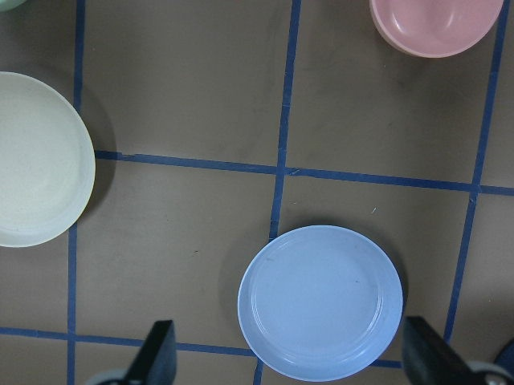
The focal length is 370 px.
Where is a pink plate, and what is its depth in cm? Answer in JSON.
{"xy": [429, 28], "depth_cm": 42.3}
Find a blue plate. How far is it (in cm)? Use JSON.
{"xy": [320, 300], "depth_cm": 47.3}
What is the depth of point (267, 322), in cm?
47.5
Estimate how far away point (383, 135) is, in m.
0.45
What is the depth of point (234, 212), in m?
0.46
